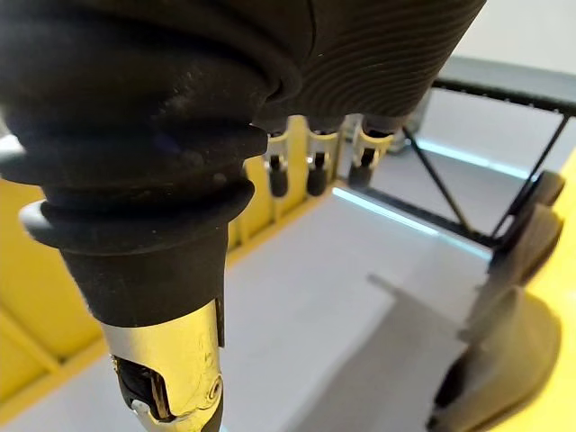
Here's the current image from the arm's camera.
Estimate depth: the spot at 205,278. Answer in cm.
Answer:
6.6
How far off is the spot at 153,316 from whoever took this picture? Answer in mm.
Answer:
65
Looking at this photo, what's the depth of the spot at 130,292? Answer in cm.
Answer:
6.0
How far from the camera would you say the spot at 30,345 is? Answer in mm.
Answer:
763
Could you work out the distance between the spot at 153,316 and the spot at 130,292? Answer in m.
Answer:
0.009
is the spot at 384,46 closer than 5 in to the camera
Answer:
Yes.
